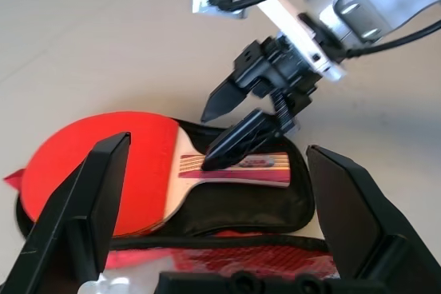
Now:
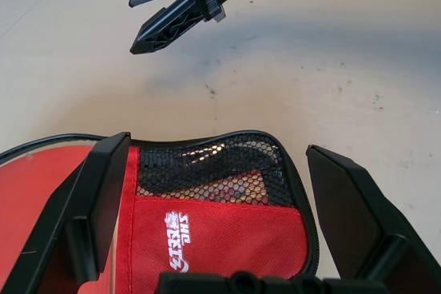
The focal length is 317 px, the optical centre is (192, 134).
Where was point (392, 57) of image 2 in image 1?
[401, 88]
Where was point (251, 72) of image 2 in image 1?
hidden
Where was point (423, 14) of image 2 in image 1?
[433, 61]
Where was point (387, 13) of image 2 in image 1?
[405, 55]
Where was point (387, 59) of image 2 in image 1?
[397, 89]
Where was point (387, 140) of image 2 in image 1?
[384, 146]
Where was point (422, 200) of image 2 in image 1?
[401, 190]
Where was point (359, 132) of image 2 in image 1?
[363, 137]
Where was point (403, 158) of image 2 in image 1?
[394, 161]
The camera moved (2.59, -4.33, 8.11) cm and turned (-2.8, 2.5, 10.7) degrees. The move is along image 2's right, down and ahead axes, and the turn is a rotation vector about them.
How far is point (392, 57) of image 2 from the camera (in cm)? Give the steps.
In image 1: (401, 88)
Lens distortion: small
Without the rotation = (401, 88) rotated by (2.8, -2.5, -10.7) degrees = (371, 37)
Parallax in x = 371 - 392 = -21 px
Pixels from centre = 371 - 192 = 179 px
Depth = (focal length * move right - pixels from centre * move ahead) / parallax = (317 * 2.59 - 179 * 8.11) / (-21) = (821.03 - 1451.69) / (-21) = -630.66 / (-21) = 30.0 cm
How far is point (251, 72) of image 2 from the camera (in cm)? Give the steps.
In image 1: hidden, so can't triangulate
Estimated depth: about 32.1 cm
